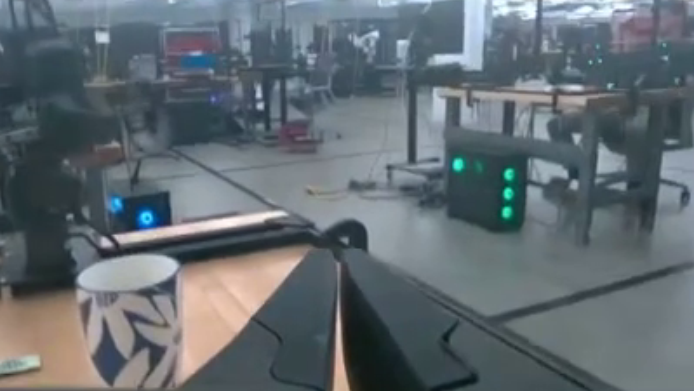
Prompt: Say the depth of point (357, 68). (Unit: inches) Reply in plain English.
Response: The distance from the camera to point (357, 68) is 244.3 inches.

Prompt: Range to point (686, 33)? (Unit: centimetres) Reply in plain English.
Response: The distance between the lens and point (686, 33) is 421.6 centimetres.

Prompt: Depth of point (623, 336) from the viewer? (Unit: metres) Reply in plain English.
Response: From the viewpoint of this photo, point (623, 336) is 2.532 metres away.

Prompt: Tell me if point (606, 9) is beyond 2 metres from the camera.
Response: Yes

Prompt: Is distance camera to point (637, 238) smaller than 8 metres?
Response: Yes

